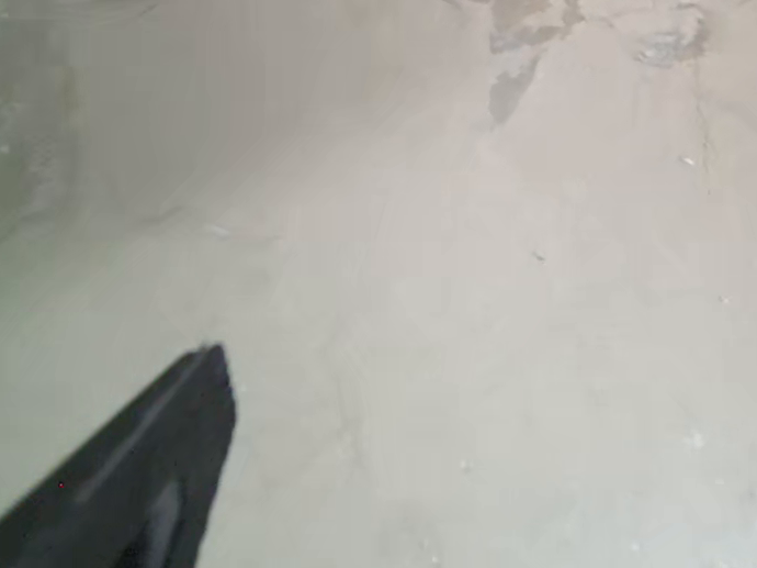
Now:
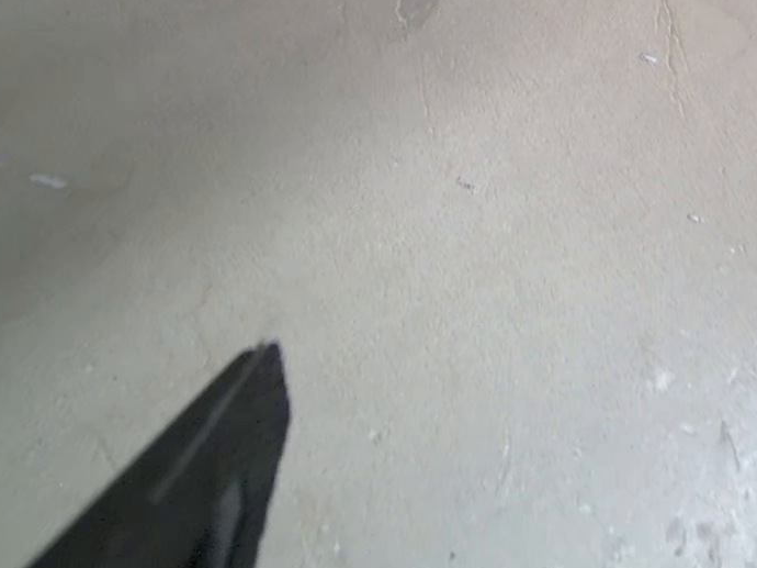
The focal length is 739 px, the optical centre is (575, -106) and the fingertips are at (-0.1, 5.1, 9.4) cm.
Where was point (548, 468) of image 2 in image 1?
[605, 508]
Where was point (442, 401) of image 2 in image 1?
[519, 441]
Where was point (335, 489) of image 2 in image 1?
[434, 509]
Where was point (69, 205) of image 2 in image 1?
[232, 251]
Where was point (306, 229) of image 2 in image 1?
[414, 284]
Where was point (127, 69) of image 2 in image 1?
[279, 141]
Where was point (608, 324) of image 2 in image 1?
[654, 386]
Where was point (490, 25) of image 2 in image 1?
[559, 124]
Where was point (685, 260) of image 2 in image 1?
[717, 336]
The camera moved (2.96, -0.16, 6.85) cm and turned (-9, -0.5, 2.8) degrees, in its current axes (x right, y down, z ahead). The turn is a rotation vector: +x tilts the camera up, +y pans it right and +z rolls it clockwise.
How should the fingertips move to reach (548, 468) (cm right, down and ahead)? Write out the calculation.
Match in image 1: (605, 508)
Lens distortion: small
Corrected for the turn = (605, 508) rotated by (9, 0.5, -2.8) degrees = (632, 331)
Shift in y = 331 - 468 = -137 px
Pixels from centre = 331 - (-106) = 437 px
Depth = (focal length * move down - pixels from centre * move ahead) / shift = (739 * (-0.16) - 437 * 6.85) / (-137) = (-118.24 - 2993.45) / (-137) = -3111.69 / (-137) = 22.7 cm
Right of the camera: about -0.8 cm
Down from the camera: about 16.5 cm
From the fingertips = (right, down, depth) - fingertips = (-0.8, 16.5, 22.7) - (-0.1, 5.1, 9.4) = (-0.7, 11.4, 13.3) cm
Between the fingers? no
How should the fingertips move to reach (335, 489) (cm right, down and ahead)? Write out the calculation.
Match in image 1: (434, 509)
Lens distortion: small
Corrected for the turn = (434, 509) rotated by (9, 0.5, -2.8) degrees = (480, 338)
Shift in y = 338 - 489 = -151 px
Pixels from centre = 338 - (-106) = 444 px
Depth = (focal length * move down - pixels from centre * move ahead) / shift = (739 * (-0.16) - 444 * 6.85) / (-151) = (-118.24 - 3041.4) / (-151) = -3159.64 / (-151) = 20.9 cm
Right of the camera: about -6.8 cm
Down from the camera: about 15.8 cm
From the fingertips = (right, down, depth) - fingertips = (-6.8, 15.8, 20.9) - (-0.1, 5.1, 9.4) = (-6.7, 10.7, 11.5) cm
Between the fingers? no
